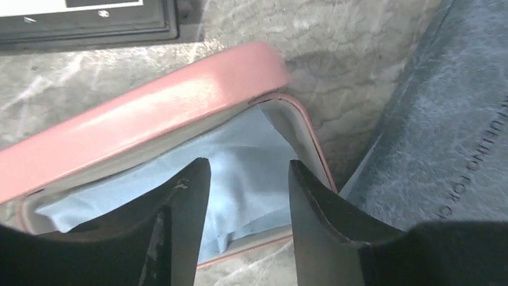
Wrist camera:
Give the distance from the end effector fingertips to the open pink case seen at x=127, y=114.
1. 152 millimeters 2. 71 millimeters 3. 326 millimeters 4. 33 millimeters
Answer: 2
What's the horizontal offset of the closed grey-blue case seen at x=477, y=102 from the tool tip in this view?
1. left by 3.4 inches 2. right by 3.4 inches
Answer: 2
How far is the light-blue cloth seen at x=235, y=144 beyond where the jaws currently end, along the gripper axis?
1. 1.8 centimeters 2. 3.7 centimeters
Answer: 1
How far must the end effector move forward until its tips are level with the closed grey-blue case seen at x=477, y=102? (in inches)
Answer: 0.2 inches
